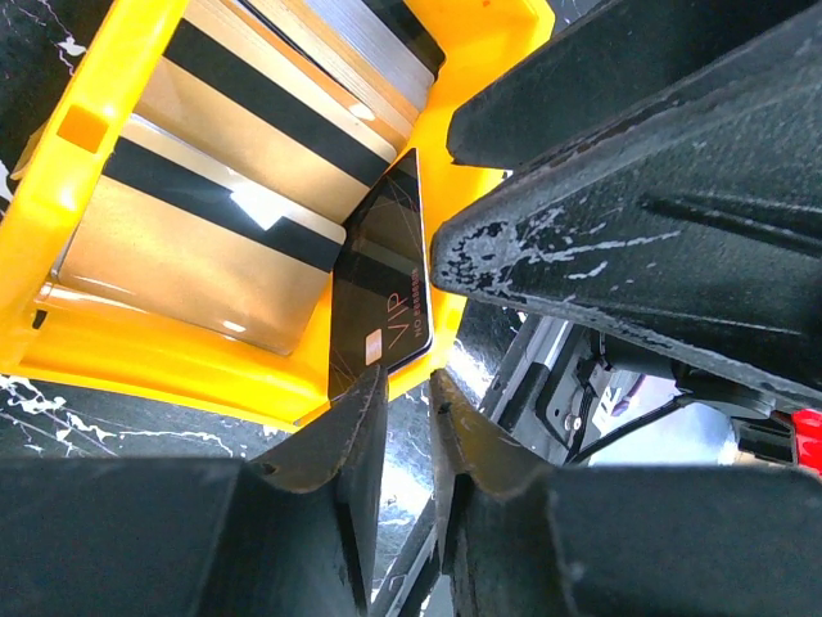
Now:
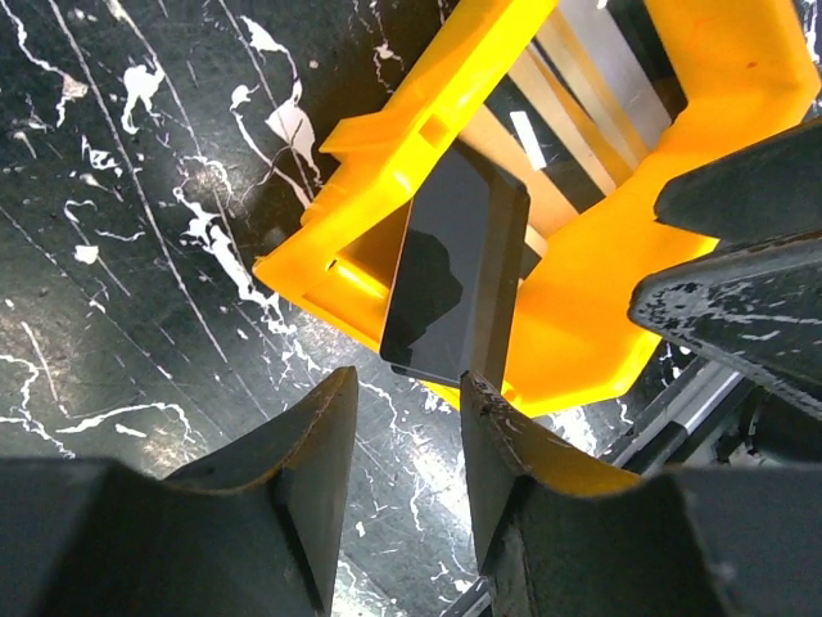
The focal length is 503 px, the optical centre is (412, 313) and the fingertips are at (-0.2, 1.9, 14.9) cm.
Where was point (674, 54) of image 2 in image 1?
[415, 6]
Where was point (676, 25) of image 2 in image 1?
out of view
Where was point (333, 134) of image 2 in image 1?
[21, 157]
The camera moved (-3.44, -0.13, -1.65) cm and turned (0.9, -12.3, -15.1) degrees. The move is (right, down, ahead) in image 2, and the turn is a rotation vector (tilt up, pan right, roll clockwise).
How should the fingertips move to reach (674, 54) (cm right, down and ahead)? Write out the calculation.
Match in image 1: (415, 6)
Lens distortion: small
Corrected for the turn = (415, 6) rotated by (-0.9, 12.3, 15.1) degrees = (606, 30)
Shift in x = 606 - 674 = -68 px
Pixels from centre = 606 - 412 = 194 px
Depth = (focal length * move right - pixels from centre * move ahead) / shift = (503 * (-3.44) - 194 * (-1.65)) / (-68) = (-1730.32 - (-320.1)) / (-68) = -1410.22 / (-68) = 20.7 cm
Right of the camera ~ 11.0 cm
Down from the camera ~ -10.8 cm
From the fingertips = (right, down, depth) - fingertips = (11.0, -10.8, 20.7) - (-0.2, 1.9, 14.9) = (11.2, -12.7, 5.8) cm
If I closed now, would that point be between the fingertips? no
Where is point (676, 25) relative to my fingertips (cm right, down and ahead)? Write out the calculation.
Match in image 1: out of view, so can't triangulate
Depth by eye ~ 18.7 cm
Right of the camera ~ 9.9 cm
Down from the camera ~ -10.9 cm
From the fingertips = (right, down, depth) - fingertips = (9.9, -10.9, 18.7) - (-0.2, 1.9, 14.9) = (10.1, -12.8, 3.8) cm
If I closed now, would that point be between the fingertips? no
